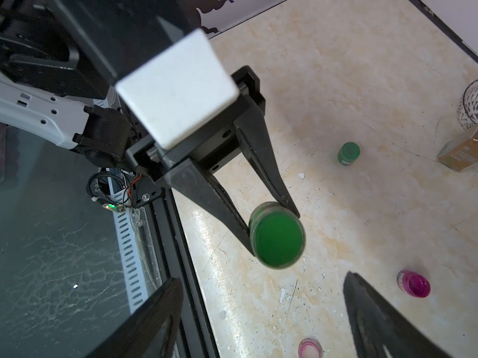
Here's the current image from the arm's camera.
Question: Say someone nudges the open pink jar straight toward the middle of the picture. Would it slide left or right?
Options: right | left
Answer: left

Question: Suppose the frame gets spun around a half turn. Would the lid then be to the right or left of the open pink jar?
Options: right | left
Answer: right

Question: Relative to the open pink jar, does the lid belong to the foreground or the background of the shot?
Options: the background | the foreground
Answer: the foreground

